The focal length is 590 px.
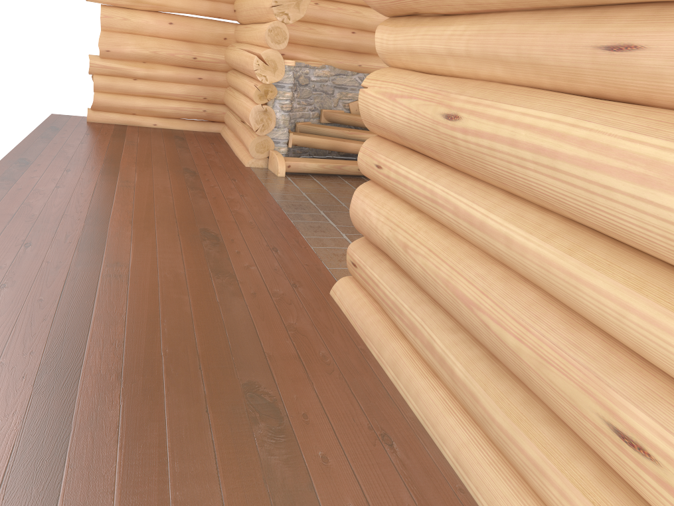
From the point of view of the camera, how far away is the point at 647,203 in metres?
1.70

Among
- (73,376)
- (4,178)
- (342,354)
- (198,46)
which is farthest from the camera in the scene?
(198,46)

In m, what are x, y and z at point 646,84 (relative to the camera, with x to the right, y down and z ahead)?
(1.00, -0.54, 1.89)

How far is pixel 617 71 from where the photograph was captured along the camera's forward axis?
1.98 m

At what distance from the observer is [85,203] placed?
5723mm

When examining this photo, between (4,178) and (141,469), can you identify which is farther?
(4,178)

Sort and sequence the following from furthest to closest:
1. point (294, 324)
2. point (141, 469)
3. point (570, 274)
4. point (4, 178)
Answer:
point (4, 178) > point (294, 324) > point (141, 469) > point (570, 274)

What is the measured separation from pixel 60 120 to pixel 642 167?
34.1 ft

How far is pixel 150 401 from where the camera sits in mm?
2812

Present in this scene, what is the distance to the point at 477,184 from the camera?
2780 mm

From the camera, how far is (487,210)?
258 centimetres

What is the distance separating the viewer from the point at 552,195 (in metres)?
2.15

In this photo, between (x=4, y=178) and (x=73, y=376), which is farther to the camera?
(x=4, y=178)

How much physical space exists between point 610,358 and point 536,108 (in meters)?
0.98

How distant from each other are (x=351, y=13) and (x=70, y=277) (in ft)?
22.3

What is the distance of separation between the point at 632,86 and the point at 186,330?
105 inches

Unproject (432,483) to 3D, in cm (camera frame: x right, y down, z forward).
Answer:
(41, 98, 250)

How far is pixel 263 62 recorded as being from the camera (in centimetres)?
812

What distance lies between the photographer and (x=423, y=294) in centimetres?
331

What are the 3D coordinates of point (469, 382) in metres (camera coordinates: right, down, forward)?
(0.60, 0.58, 2.65)

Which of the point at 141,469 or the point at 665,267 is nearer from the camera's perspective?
the point at 665,267

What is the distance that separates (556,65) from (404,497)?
1.82 metres

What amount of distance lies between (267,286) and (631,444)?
2.95 meters
